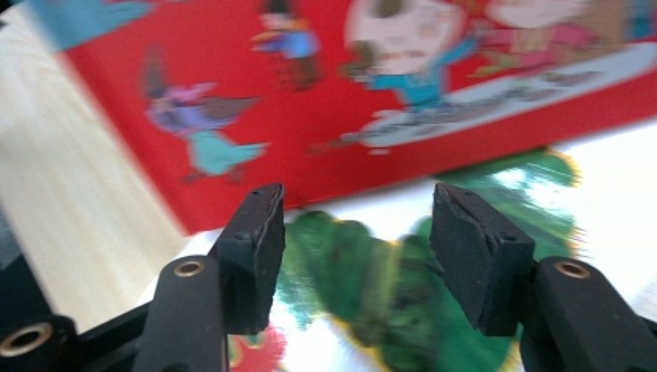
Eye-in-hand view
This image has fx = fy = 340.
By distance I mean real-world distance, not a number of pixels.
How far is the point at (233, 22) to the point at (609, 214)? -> They're about 5.5 in apart.
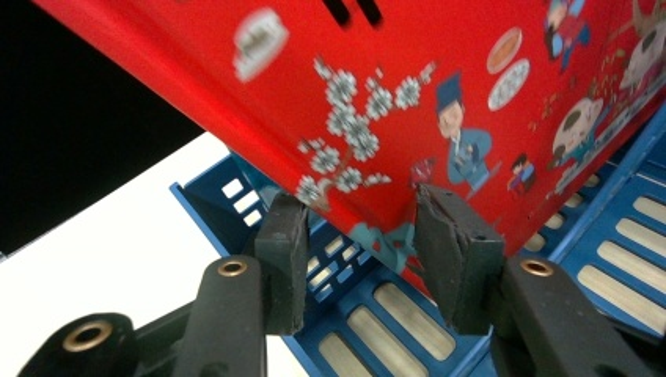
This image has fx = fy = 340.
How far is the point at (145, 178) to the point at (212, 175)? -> They're about 7.3 in apart.
